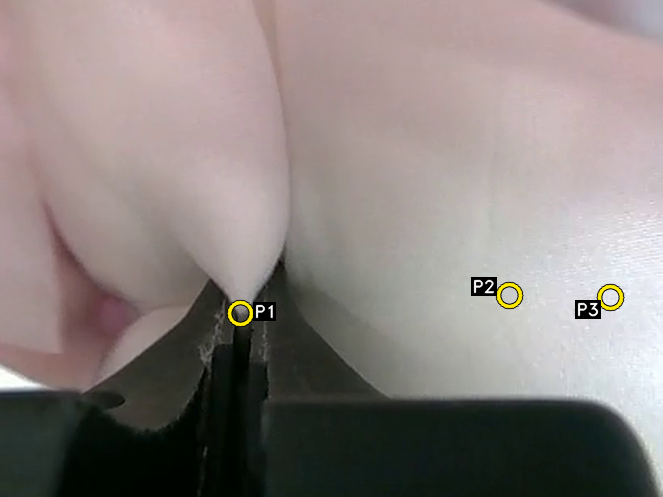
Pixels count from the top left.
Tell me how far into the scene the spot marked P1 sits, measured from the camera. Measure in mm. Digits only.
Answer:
114
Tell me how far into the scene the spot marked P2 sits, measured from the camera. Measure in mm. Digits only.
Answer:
146
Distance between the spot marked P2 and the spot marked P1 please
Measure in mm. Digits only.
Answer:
63
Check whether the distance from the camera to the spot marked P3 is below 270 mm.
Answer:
Yes
